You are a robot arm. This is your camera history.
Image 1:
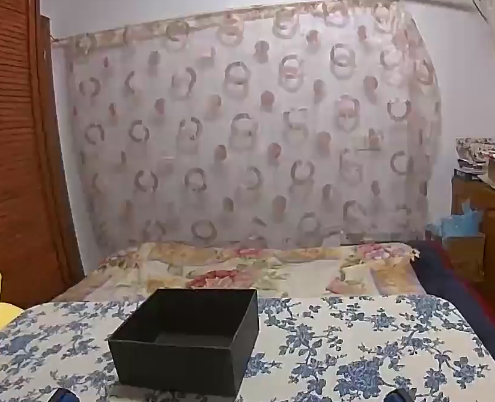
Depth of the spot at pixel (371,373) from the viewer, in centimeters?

32.4 cm.

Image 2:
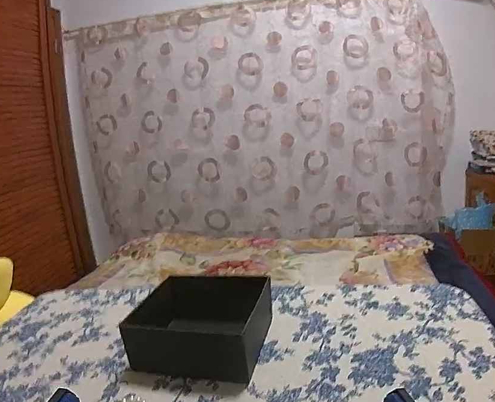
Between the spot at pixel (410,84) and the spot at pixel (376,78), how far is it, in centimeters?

21.1 cm.

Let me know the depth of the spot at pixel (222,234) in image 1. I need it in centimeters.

233.5 cm.

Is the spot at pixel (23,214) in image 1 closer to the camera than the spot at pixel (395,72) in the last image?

Yes.

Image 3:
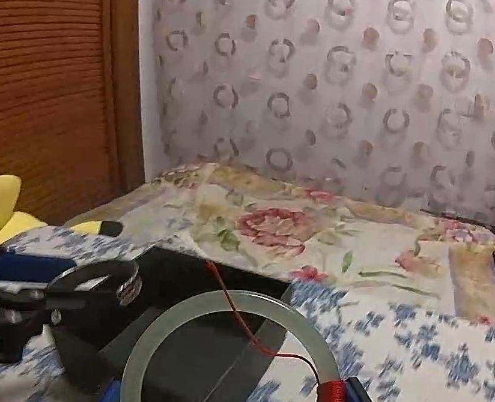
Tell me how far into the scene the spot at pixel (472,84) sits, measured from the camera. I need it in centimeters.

164.4 cm.

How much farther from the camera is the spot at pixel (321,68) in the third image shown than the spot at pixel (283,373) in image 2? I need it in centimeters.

160.8 cm.

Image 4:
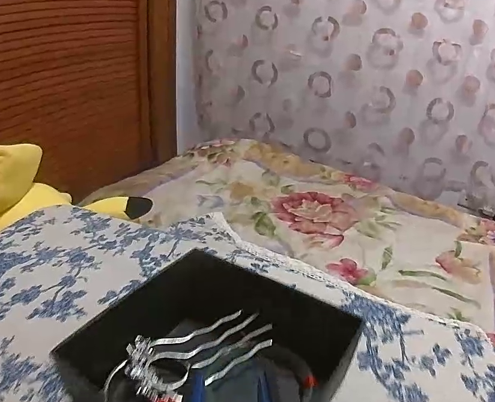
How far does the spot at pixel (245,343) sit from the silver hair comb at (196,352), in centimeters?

3.4 cm.

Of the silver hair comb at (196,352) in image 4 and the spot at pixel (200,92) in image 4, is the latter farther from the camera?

Yes.

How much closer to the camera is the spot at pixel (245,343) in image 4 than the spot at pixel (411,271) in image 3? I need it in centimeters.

70.6 cm.

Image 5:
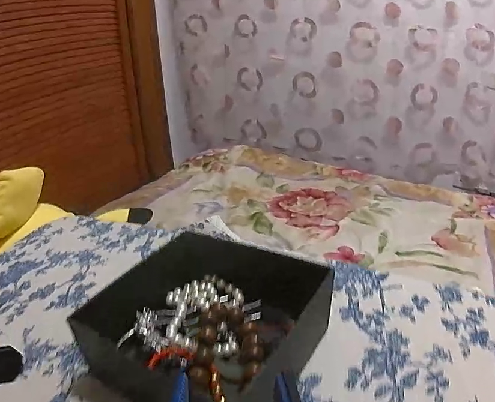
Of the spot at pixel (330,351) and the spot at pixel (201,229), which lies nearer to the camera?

The spot at pixel (330,351).

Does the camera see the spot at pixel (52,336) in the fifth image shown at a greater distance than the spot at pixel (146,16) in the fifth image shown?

No.

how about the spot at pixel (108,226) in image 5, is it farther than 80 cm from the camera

No.

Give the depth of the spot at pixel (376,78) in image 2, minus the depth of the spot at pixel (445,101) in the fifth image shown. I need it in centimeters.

33.1 cm.

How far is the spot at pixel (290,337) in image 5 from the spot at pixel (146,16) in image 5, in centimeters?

214.8 cm.

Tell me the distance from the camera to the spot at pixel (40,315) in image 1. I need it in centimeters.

52.4 cm.

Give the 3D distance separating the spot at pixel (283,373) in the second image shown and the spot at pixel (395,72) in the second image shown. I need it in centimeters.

212.8 cm.

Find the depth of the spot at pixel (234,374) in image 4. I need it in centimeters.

21.8 cm.

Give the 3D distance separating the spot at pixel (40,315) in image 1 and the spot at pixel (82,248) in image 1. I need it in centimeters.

198.4 cm.

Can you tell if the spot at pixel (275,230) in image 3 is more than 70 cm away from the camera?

Yes.

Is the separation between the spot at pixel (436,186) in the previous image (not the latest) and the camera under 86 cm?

No.

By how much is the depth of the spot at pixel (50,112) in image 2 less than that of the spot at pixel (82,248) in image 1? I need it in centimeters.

102.8 cm.

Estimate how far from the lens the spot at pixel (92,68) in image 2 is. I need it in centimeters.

223.7 cm.

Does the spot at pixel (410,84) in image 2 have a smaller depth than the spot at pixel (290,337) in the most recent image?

No.

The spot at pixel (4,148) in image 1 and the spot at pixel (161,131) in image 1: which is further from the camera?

The spot at pixel (161,131) in image 1.

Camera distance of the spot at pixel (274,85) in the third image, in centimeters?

204.4 cm.

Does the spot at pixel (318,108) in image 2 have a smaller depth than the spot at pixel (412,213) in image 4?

No.

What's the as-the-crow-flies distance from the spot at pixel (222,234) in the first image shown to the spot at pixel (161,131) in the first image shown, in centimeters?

75.7 cm.

